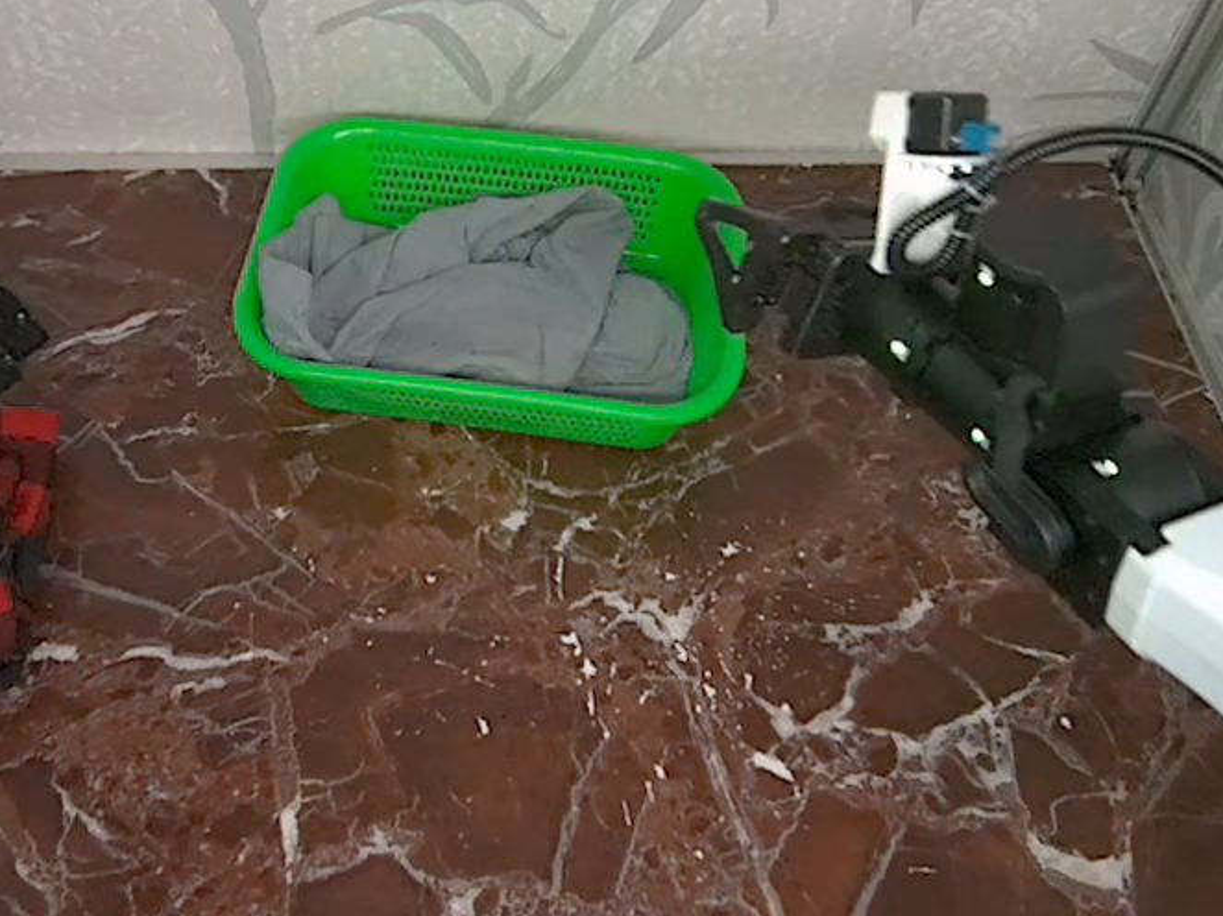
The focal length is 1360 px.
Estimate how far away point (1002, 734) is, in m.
0.914
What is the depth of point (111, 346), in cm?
112.8
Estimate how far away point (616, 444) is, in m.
1.038
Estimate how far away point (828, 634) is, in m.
0.957
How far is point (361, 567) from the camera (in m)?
0.989
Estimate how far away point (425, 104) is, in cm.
125.2
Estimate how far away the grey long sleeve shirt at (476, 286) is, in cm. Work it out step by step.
Real span ≈ 15.3 cm
Opposite edges: (476, 192), (476, 381)
Apparent span = 381 - 192 = 189 px
Depth = focal length * real span / apparent span = 1360 * 15.3 / 189 = 110.1 cm
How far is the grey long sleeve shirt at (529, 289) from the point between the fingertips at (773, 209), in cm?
33.7
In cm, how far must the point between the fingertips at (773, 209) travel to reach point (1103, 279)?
23.2
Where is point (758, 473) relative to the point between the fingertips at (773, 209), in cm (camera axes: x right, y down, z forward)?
5.5, 18.9, 26.7
